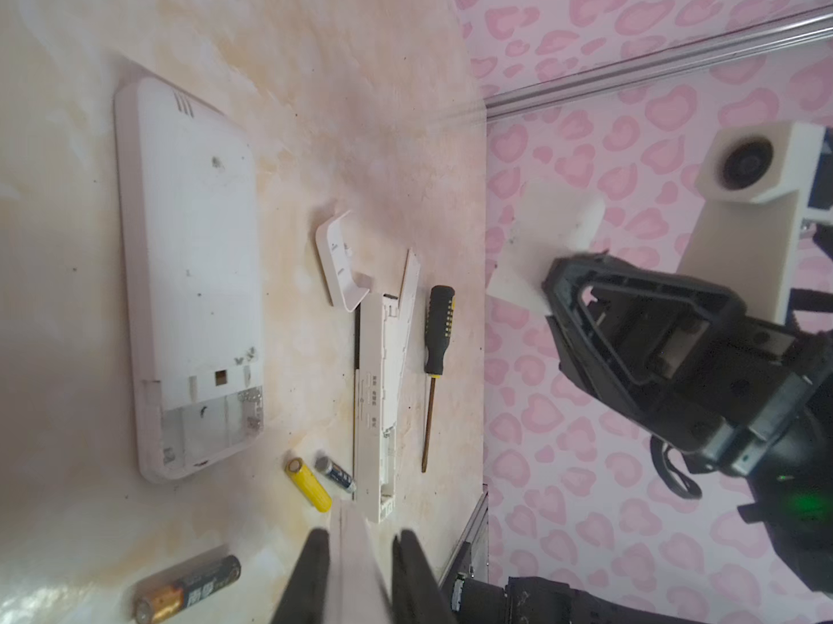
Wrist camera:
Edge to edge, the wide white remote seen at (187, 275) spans 49 mm.
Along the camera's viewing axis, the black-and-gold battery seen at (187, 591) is 144 mm out.
